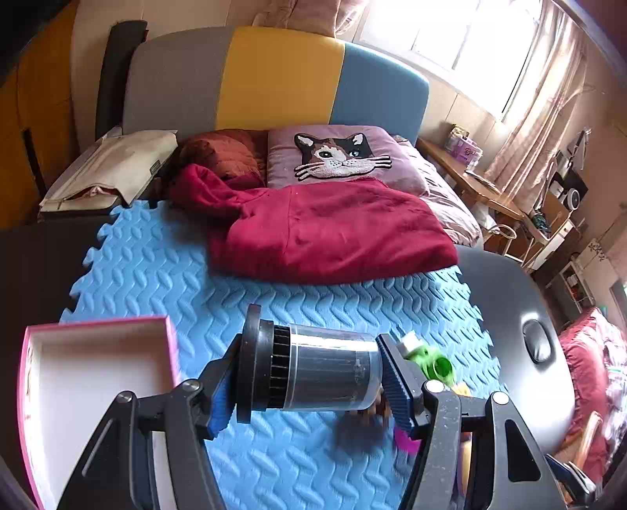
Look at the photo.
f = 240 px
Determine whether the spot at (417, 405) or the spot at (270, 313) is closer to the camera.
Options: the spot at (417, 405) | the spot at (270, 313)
the spot at (417, 405)
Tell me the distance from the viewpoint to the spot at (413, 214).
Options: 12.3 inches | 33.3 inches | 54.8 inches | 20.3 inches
12.3 inches
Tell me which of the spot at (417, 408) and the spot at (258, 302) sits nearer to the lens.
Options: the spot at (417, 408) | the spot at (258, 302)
the spot at (417, 408)
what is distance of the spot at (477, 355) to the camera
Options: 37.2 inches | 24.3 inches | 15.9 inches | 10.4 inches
10.4 inches
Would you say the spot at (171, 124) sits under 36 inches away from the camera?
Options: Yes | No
Yes
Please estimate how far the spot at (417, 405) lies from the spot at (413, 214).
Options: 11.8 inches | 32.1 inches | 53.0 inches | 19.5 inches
11.8 inches
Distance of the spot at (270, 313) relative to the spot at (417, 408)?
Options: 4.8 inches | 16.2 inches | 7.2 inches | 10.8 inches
7.2 inches
